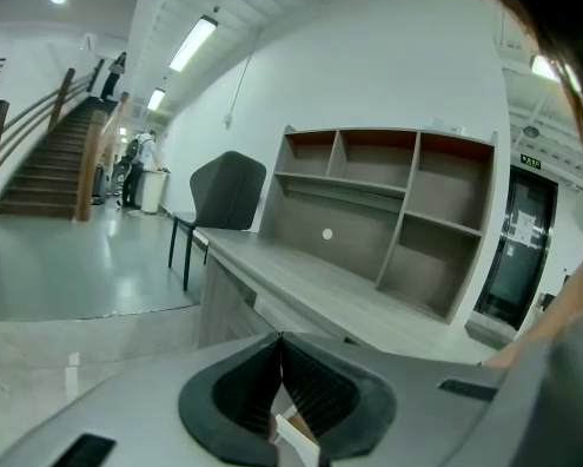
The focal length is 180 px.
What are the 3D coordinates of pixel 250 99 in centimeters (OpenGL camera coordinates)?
(-33.2, 115.7, -131.8)

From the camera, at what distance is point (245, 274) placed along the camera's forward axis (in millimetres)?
502

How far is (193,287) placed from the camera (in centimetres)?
98.9

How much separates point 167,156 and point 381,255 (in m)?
4.118

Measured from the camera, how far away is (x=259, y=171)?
948 mm

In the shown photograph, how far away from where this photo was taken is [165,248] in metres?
1.422

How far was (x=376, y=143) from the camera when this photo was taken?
0.672 m

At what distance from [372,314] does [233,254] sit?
415 mm

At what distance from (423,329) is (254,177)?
953mm

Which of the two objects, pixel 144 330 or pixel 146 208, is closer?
pixel 144 330

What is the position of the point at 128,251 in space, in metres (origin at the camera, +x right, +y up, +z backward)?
(-1.300, -0.127, -1.097)

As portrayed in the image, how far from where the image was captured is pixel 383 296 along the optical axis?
0.509 metres

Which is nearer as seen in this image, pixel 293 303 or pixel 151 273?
pixel 293 303

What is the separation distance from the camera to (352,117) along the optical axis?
0.764 meters

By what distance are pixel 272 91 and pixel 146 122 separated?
176.20 inches

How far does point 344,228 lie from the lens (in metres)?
0.775

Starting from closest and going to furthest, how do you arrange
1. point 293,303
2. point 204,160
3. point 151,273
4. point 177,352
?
point 293,303, point 177,352, point 151,273, point 204,160

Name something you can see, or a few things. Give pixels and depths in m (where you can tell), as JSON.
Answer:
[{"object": "grey wood desk", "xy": [311, 283], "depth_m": 0.466}, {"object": "dark chair", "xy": [226, 189], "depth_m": 0.837}, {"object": "staircase", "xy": [51, 159]}]
